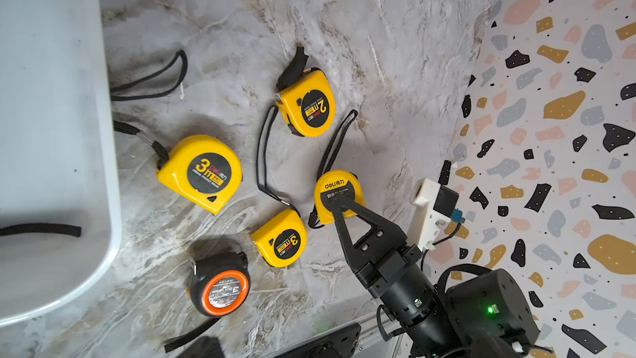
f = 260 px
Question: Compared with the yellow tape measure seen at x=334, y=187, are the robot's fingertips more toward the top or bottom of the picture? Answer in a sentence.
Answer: The robot's fingertips are nearer the bottom of the picture than the yellow tape measure seen at x=334, y=187.

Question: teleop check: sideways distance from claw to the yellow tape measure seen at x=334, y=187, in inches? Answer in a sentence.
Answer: Lining my fingers up with the yellow tape measure seen at x=334, y=187 takes a sideways move of 0.6 inches to the left.

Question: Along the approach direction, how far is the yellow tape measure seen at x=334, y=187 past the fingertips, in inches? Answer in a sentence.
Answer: Along the tool axis, the yellow tape measure seen at x=334, y=187 sits beyond the tool tip by 8.8 inches.

